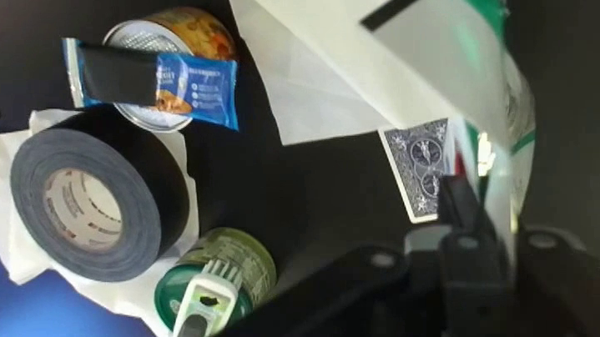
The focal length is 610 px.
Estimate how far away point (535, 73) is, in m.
0.433
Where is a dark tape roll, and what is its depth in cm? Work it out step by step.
Pixel: (98, 180)
Edges: (42, 131), (159, 256)
Span in the image = sqrt((159 - 42)^2 + (256 - 131)^2) = 171 px
Actual span ≈ 14.6 cm
Depth = focal length * actual span / span in the image = 610 * 14.6 / 171 = 52.1 cm
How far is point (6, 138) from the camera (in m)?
0.594
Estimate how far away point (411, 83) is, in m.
0.460
